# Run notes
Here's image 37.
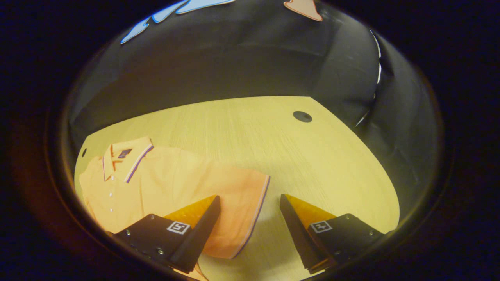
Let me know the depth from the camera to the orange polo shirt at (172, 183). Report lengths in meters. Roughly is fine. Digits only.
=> 0.15
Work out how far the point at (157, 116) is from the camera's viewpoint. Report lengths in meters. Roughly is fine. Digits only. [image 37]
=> 0.28
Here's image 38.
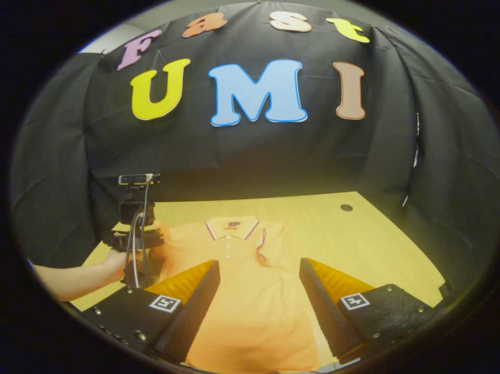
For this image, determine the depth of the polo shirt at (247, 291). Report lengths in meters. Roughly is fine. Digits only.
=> 0.30
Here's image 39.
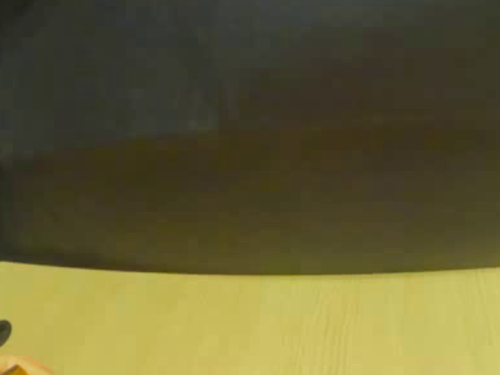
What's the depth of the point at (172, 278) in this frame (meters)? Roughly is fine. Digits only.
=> 0.42
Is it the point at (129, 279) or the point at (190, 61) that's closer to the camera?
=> point at (190, 61)
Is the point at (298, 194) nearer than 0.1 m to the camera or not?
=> no
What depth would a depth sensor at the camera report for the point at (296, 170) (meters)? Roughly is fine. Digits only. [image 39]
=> 0.31
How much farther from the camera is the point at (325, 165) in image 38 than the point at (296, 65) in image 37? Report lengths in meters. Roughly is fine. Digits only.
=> 0.35
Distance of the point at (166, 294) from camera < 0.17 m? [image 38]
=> yes
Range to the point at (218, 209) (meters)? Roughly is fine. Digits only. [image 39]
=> 0.35
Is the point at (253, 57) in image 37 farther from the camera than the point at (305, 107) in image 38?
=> no
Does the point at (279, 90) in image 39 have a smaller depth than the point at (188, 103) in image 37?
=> yes
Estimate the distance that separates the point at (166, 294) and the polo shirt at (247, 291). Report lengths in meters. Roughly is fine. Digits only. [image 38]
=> 0.29
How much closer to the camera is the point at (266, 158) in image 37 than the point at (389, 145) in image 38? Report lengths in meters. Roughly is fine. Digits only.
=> 0.34
